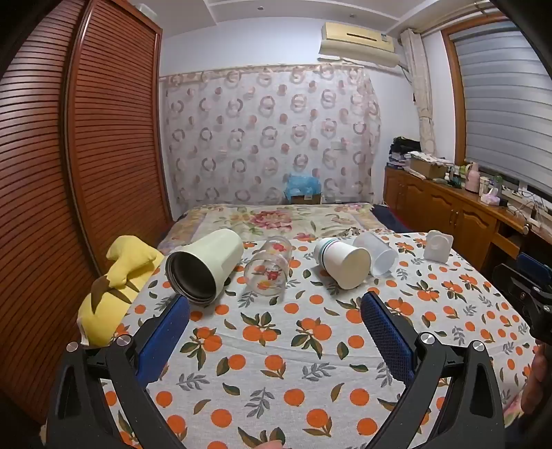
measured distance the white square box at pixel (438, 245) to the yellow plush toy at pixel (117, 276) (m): 0.778
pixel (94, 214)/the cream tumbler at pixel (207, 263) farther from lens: pixel (94, 214)
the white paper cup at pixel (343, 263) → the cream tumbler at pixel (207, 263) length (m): 0.193
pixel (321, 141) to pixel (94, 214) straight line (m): 2.057
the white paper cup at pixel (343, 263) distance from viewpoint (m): 0.299
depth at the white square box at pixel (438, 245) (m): 0.357
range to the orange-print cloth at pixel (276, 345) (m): 0.234
